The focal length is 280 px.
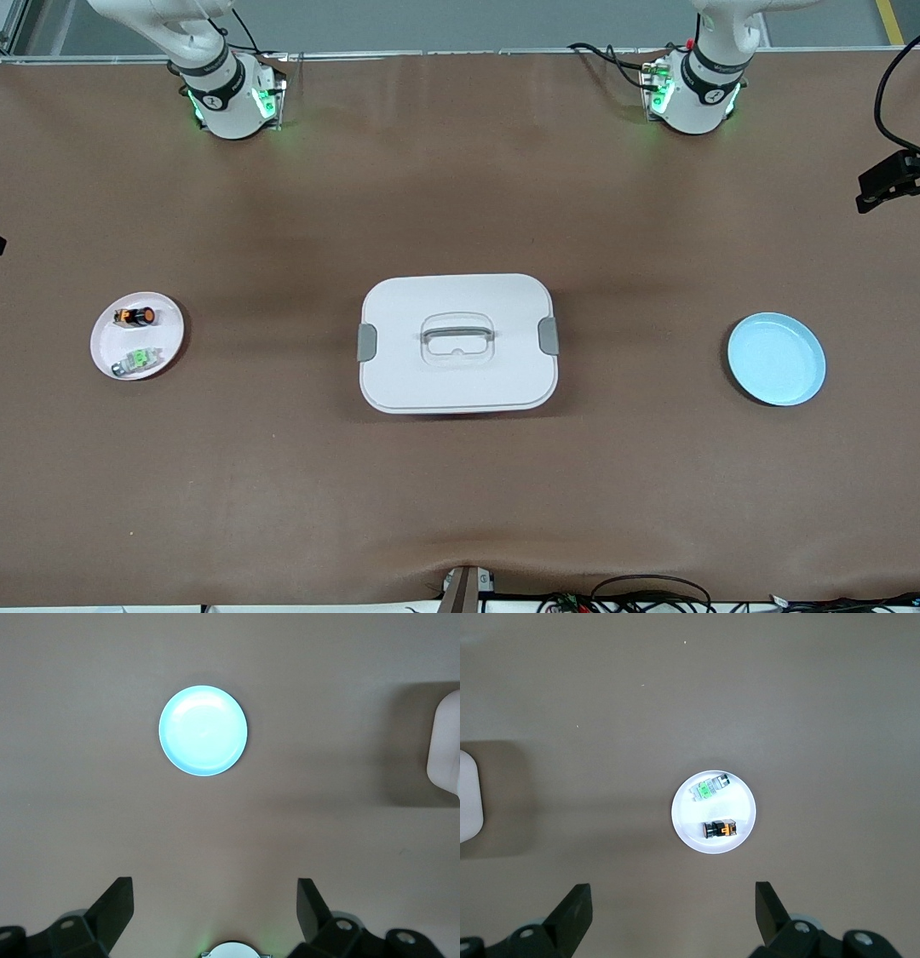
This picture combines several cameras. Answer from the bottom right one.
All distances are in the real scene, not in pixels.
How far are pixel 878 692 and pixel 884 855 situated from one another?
37.1cm

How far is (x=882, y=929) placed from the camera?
2.153ft

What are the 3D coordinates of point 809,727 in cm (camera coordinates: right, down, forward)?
(26.1, -13.1, 61.3)

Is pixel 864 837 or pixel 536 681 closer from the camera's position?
pixel 536 681

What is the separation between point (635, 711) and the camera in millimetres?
600

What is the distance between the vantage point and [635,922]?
2.091 feet

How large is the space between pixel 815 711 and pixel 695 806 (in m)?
0.34

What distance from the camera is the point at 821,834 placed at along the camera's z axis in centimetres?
63.3

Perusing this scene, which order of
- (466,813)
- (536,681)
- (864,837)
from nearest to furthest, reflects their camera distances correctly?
(466,813) → (536,681) → (864,837)

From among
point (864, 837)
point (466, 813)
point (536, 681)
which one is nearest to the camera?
point (466, 813)

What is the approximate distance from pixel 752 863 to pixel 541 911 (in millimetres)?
495

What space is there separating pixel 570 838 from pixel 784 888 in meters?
0.50

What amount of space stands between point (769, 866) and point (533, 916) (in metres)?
0.55

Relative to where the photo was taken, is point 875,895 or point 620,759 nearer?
point 620,759

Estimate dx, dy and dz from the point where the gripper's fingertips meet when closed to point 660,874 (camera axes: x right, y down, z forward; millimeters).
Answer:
(-59, 139, 467)

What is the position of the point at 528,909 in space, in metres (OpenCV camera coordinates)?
(-0.373, 0.280, 0.628)

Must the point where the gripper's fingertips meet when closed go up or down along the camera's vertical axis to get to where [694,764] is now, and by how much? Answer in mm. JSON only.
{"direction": "up", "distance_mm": 109}

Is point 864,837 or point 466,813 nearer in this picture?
point 466,813

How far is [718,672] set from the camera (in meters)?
0.60

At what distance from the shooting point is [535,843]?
61.7 cm

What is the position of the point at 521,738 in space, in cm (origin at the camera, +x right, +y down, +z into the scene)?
(-36.9, -10.5, 59.8)

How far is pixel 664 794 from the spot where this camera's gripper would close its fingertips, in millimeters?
458

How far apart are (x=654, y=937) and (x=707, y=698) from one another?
1.832 feet

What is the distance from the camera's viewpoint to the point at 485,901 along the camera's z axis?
624 mm

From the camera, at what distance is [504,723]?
23.40 inches

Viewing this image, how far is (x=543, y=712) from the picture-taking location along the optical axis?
59.5 cm

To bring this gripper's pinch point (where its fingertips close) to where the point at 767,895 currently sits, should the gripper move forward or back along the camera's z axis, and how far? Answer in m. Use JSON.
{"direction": "back", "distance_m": 0.033}
